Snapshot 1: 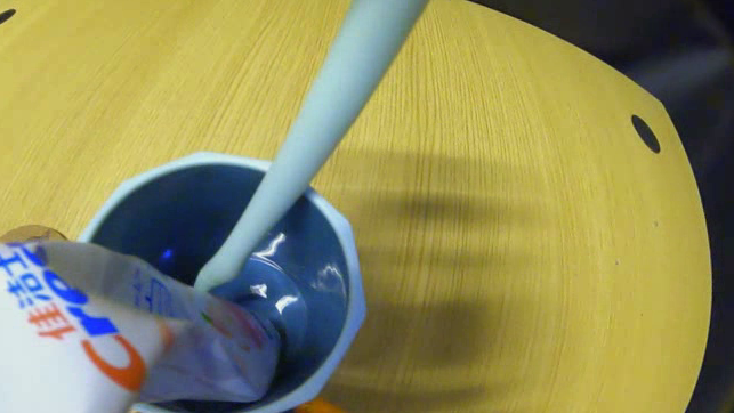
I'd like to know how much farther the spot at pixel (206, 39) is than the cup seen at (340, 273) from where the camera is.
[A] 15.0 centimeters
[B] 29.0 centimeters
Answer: [A] 15.0 centimeters
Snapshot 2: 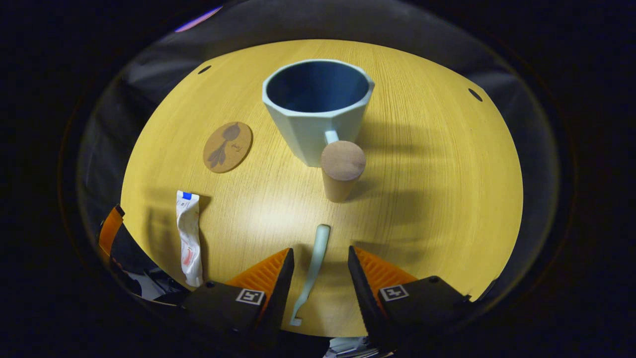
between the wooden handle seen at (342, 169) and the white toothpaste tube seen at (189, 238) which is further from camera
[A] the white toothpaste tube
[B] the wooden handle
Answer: [A] the white toothpaste tube
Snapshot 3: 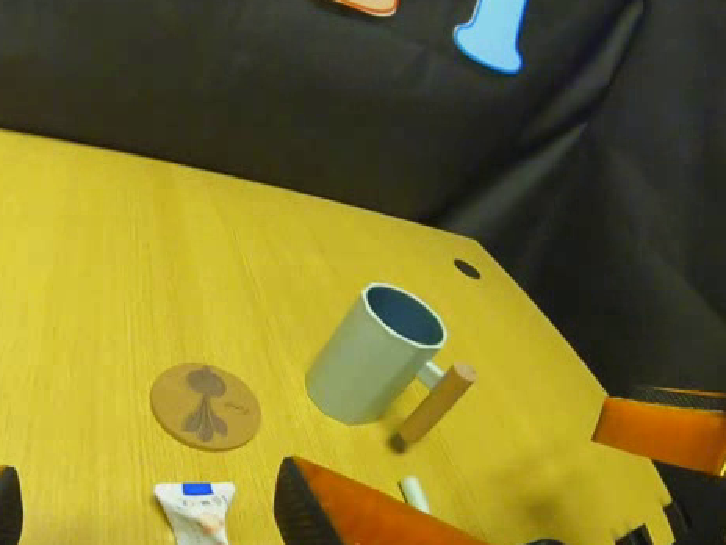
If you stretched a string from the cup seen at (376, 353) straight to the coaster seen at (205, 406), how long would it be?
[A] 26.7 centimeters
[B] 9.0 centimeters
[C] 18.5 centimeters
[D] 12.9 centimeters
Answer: [D] 12.9 centimeters
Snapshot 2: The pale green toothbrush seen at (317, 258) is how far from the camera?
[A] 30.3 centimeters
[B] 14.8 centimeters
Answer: [B] 14.8 centimeters
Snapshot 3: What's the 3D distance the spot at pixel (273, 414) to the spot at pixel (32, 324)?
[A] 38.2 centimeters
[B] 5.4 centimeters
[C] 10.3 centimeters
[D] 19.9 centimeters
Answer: [D] 19.9 centimeters
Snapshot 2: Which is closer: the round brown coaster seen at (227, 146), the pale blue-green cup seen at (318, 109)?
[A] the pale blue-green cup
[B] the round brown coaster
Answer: [A] the pale blue-green cup
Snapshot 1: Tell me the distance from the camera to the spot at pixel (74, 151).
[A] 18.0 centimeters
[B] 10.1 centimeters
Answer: [A] 18.0 centimeters
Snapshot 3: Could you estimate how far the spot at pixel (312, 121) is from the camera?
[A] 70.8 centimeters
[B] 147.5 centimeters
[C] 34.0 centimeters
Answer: [A] 70.8 centimeters
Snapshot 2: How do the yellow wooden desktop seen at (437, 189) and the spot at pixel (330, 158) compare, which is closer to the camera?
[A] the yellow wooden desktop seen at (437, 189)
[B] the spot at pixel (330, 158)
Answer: [B] the spot at pixel (330, 158)
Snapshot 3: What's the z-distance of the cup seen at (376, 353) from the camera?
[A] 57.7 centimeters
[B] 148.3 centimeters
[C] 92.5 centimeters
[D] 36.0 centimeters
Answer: [D] 36.0 centimeters
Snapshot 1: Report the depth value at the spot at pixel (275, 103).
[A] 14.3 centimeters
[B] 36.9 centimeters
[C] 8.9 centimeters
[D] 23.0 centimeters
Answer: [D] 23.0 centimeters
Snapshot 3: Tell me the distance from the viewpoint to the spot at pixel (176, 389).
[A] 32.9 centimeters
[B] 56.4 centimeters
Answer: [A] 32.9 centimeters
